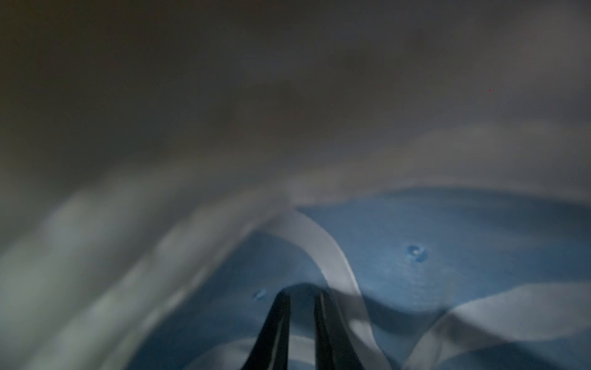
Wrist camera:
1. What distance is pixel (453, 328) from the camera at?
8.6 centimetres
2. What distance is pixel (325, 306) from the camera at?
8.2 centimetres
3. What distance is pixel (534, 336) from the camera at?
7.7 centimetres
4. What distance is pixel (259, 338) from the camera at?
6.9 centimetres
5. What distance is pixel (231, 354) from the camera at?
11.4 centimetres
